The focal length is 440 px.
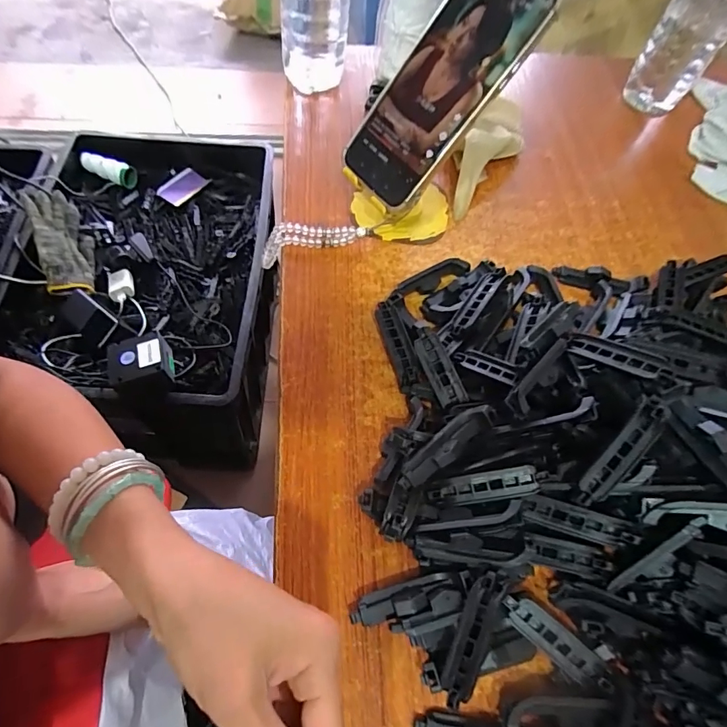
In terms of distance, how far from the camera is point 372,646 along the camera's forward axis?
246 mm

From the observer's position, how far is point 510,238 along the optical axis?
0.446m

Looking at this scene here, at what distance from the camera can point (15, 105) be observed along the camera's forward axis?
138.0 cm

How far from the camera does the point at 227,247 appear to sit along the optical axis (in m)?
0.847

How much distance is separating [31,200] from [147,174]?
0.900ft

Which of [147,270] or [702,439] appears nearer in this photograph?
[702,439]

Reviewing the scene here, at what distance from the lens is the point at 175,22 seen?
1.816 meters

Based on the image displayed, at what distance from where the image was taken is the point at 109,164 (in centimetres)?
89.9

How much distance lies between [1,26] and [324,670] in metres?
2.394

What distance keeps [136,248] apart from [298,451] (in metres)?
0.675

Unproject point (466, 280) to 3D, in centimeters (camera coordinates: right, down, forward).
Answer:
(8.3, -6.5, 39.3)

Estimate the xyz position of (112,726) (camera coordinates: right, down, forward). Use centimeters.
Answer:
(-23.5, 34.0, 35.1)

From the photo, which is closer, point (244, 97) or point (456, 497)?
point (456, 497)

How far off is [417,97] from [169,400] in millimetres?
482

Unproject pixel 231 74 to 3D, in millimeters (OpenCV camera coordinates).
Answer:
(-446, -928, 1549)

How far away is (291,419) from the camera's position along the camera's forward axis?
1.045ft

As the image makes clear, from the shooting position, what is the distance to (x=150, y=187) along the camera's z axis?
0.928 meters

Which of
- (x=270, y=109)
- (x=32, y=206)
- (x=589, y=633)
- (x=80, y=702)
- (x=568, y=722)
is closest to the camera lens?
(x=568, y=722)

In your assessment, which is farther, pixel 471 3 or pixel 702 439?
pixel 471 3

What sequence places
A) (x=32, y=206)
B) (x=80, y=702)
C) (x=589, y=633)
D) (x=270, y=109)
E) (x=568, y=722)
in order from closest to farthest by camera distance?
(x=568, y=722), (x=589, y=633), (x=80, y=702), (x=32, y=206), (x=270, y=109)

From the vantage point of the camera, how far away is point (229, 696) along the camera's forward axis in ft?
0.469

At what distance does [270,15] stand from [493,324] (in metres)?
1.824

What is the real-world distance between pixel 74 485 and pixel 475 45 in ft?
1.313
